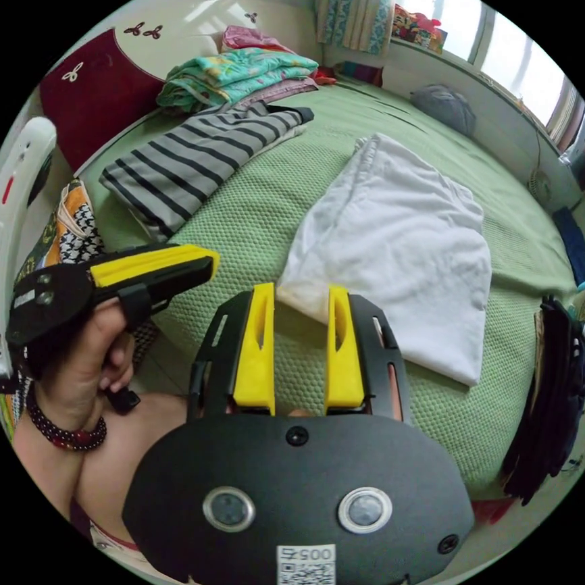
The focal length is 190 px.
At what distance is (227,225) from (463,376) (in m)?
0.368

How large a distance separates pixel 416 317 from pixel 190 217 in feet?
1.118

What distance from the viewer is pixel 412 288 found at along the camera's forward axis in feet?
0.643

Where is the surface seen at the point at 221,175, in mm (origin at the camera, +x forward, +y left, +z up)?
(256, 113, 183)

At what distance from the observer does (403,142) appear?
0.360 metres

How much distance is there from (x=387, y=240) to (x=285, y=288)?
139 mm

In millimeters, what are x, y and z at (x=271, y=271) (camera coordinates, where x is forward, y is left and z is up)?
(226, 25, 26)

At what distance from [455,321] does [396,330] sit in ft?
0.327

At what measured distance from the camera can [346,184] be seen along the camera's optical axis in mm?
241

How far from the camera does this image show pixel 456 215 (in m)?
0.239

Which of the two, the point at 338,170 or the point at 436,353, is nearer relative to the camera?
the point at 436,353

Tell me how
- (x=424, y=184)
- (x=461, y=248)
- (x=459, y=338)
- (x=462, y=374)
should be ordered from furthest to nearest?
1. (x=424, y=184)
2. (x=461, y=248)
3. (x=459, y=338)
4. (x=462, y=374)

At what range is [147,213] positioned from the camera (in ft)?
0.763

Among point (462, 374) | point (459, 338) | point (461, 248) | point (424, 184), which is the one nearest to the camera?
point (462, 374)

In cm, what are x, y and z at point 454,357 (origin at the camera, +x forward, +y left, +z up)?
(16.8, -19.4, -7.9)

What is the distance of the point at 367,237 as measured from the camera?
20.9 centimetres

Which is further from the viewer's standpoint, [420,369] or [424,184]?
[424,184]

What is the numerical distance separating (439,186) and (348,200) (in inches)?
8.41

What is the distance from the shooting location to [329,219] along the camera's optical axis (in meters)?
0.223

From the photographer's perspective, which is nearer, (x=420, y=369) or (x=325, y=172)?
(x=420, y=369)

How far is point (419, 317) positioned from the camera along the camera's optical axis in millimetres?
190

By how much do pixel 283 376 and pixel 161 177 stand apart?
358 millimetres

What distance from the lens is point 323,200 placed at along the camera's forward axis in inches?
9.36
